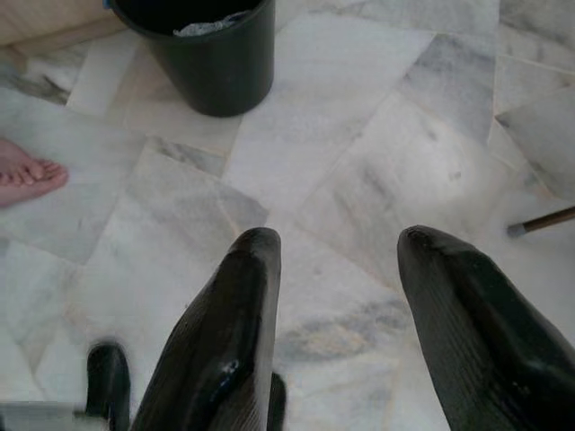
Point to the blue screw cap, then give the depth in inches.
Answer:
No blue screw cap in view, so I can't say.
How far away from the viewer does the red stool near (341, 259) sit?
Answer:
This photo doesn't show any red stool.
